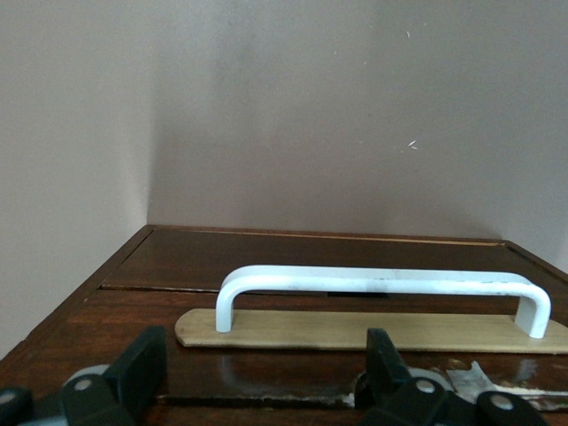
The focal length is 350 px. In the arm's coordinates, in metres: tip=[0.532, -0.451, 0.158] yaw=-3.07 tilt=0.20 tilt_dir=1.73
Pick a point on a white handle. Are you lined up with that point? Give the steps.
White handle: at (257, 277)
Going straight down, the gripper lands at: (265, 346)
Error right in the picture ~ -0.003 m
Error up in the picture ~ 0.030 m
Picture right, in the arm's axes = (cos(yaw), sin(yaw)) = (cos(-3.07), sin(-3.07)) = (-0.997, -0.072)
Picture up, in the arm's axes = (-sin(yaw), cos(yaw)) = (0.072, -0.997)
Move = error right * picture right + error up * picture up = -0.003 * (-0.997, -0.072) + 0.030 * (0.072, -0.997) = (0.005, -0.030) m
Goal = tip + move = (0.532, -0.451) + (0.005, -0.030) = (0.537, -0.481) m
Length of the move = sqrt(0.005**2 + (-0.030)**2) = 0.030 m
Lined up (within 0.02 m)? 0.030 >= 0.02, so no
